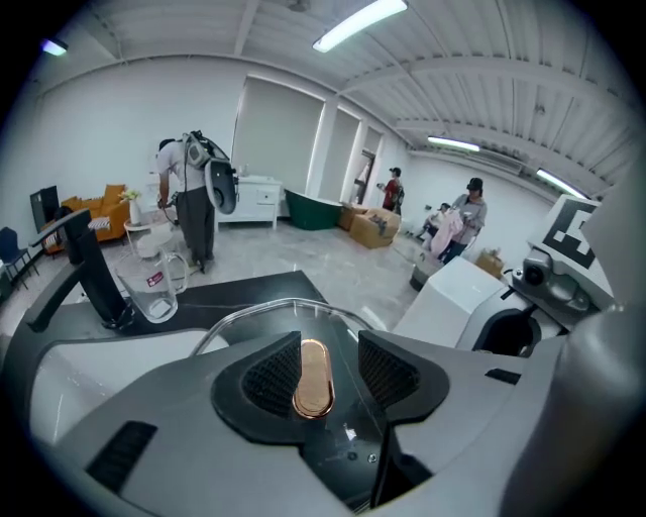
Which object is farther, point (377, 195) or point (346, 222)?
point (377, 195)

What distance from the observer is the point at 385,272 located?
81.35 inches

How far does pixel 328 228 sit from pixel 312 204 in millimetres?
748

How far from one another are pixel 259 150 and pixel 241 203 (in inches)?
42.03

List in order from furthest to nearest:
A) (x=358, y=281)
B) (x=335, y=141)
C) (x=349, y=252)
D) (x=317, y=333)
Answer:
(x=335, y=141) > (x=349, y=252) > (x=358, y=281) > (x=317, y=333)

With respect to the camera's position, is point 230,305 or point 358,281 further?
point 358,281

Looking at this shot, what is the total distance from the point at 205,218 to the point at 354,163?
3354mm

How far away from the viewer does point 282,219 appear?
2975 millimetres

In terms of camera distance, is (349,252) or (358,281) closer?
(358,281)

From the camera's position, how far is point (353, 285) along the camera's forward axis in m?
1.651

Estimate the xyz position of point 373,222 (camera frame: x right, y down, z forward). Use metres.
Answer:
(0.808, -0.622, 2.593)

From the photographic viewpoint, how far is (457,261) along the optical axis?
1.586 m

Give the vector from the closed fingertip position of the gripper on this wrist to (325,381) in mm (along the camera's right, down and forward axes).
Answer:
(-10, 60, 8)

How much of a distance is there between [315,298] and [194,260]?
1588 millimetres

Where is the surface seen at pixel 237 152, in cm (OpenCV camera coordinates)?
(-148.1, -172.4, 200.4)

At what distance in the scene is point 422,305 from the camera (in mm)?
927

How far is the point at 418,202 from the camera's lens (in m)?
4.154

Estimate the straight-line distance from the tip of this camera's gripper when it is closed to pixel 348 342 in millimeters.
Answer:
142

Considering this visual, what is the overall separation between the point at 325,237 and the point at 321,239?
144 mm

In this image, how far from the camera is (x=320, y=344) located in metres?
0.149

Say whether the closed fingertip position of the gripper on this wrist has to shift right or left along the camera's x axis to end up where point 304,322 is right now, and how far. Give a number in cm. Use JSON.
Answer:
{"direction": "left", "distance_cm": 4.7}

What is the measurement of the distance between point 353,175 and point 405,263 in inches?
94.64

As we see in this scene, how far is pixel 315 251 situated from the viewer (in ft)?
6.935

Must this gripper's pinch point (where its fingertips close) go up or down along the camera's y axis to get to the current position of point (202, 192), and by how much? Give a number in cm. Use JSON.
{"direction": "up", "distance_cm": 57.6}

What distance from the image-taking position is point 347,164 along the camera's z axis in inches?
128.54

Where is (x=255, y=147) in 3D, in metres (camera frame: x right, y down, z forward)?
(-1.221, -1.866, 2.121)

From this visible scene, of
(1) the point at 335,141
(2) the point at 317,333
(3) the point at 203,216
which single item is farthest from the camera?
(1) the point at 335,141
